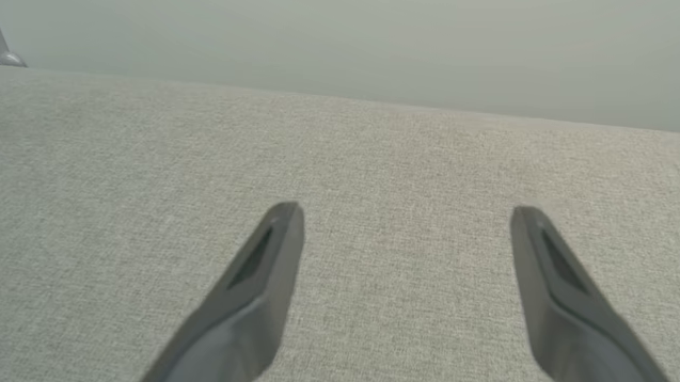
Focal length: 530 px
(1) Would point <14, 17> be farther from the viewpoint than point <72, 209>?
Solution: Yes.
(2) dist point <470, 313> to point <613, 147>?
Solution: Around 22.2 centimeters.
(3) which of point <241, 212> and point <248, 61> does the camera see from farther away
Solution: The farther one is point <248, 61>.
(4) how far away is point <470, 313> from the camera in this shot
Solution: The camera is 26.4 centimeters from point <470, 313>.
